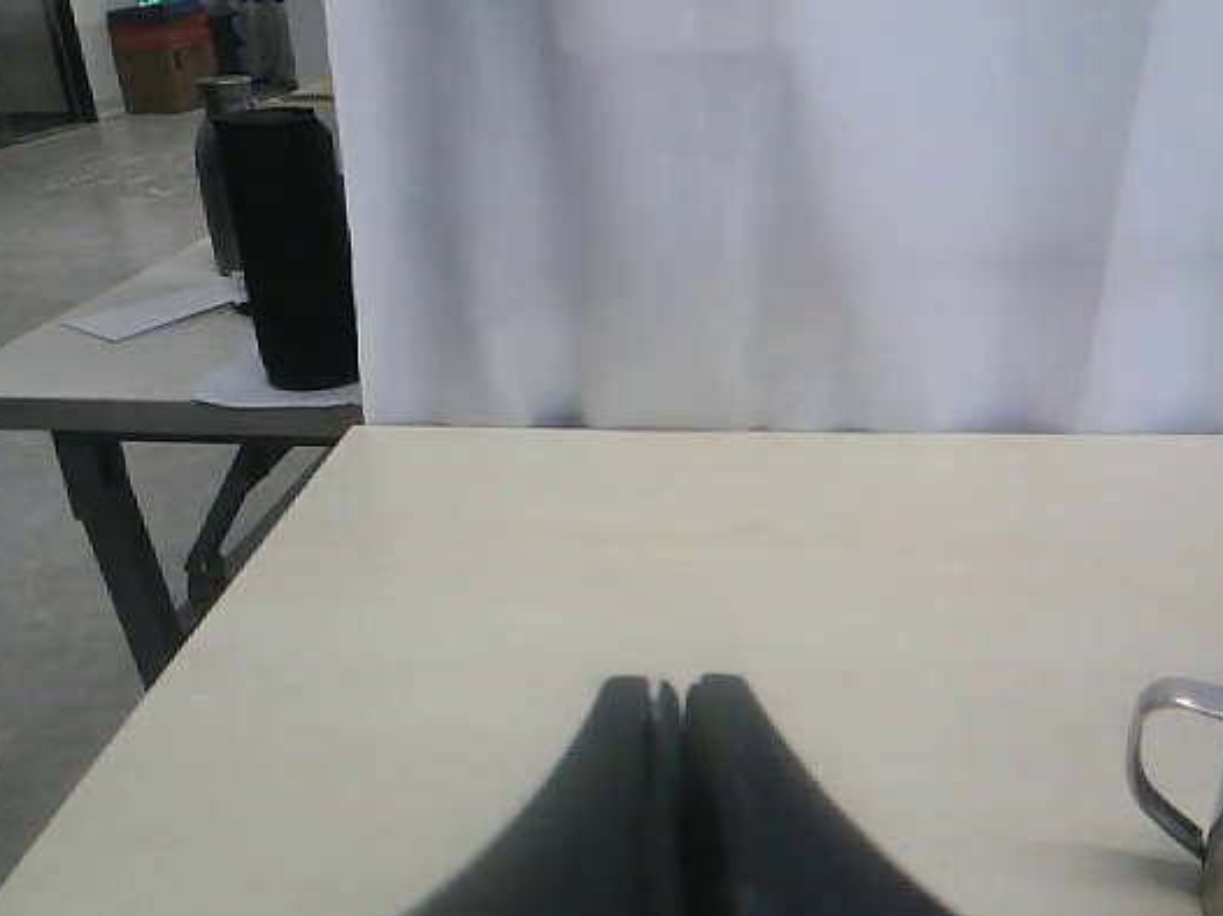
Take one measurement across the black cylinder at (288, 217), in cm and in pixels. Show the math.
Actual size ≈ 16.4 cm
Endpoints: (268, 107), (320, 386)
Size in pixels = √((320 − 268)² + (386 − 107)²) = 284 px
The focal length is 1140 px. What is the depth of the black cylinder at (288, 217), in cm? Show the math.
Distance = focal length × actual size / size in pixels = 1140 × 16.4 / 284 = 65.8 cm
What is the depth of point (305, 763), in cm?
42.8
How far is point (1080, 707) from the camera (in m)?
0.452
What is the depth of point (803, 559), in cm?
55.4
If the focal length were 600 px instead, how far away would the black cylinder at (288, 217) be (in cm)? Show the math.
Distance = focal length × actual size / size in pixels = 600 × 16.4 / 284 = 34.6 cm
